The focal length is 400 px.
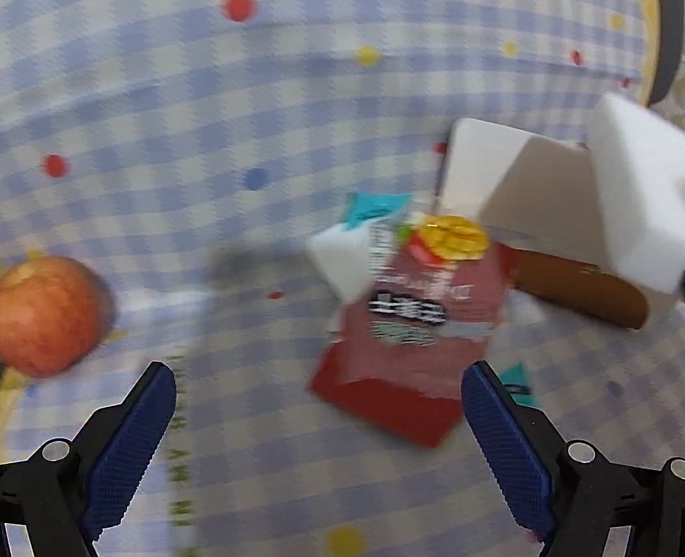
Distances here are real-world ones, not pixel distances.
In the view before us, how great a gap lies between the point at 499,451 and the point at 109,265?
0.238m

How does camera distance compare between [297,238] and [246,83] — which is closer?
[246,83]

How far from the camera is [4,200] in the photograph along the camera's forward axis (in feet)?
0.555

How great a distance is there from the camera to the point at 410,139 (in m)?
0.245

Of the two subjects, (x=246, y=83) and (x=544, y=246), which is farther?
(x=544, y=246)

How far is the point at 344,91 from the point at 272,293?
0.131 m

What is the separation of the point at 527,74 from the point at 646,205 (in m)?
0.173

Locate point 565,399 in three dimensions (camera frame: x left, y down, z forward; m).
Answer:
(-0.117, 0.064, 0.182)

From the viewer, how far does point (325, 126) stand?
0.707ft

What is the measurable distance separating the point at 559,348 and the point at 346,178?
166 millimetres

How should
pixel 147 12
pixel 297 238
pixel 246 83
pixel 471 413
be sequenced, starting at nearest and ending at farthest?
pixel 471 413, pixel 147 12, pixel 246 83, pixel 297 238

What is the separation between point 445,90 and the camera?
0.225 metres

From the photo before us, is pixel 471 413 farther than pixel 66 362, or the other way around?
pixel 66 362

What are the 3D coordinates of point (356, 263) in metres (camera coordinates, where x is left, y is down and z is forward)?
(-0.008, -0.009, 0.233)

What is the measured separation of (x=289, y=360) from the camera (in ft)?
0.679

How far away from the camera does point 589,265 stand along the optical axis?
247 millimetres

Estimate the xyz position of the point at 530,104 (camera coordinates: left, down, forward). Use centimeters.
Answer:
(-14.1, -12.6, 25.3)

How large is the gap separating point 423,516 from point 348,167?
0.197 meters

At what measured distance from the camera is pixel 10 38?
0.119 metres

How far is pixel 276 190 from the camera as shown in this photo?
23.1cm

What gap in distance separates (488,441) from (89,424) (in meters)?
0.097

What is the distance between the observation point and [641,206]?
11.3 cm

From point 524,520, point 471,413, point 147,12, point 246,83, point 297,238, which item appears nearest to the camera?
point 524,520
